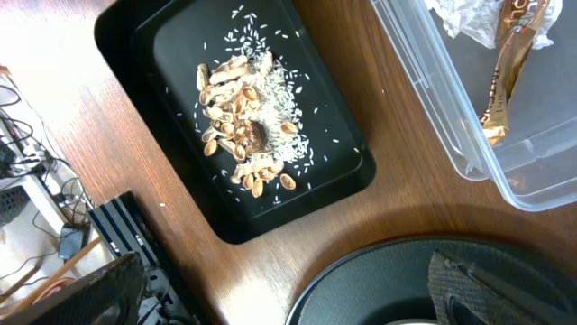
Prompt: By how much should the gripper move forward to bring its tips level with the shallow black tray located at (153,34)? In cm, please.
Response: I'd say 27.1 cm.

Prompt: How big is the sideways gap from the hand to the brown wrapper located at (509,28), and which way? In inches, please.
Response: Roughly 7.0 in to the right.

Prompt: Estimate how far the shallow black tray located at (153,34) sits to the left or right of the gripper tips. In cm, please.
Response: 14.6 cm to the left to line up with the shallow black tray located at (153,34).

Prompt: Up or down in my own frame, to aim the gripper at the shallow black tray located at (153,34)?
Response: In the gripper frame, pointing straight at the shallow black tray located at (153,34) requires the gripper to move up.

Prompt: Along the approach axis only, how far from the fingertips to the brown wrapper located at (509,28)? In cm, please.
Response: About 18.8 cm, forward only.

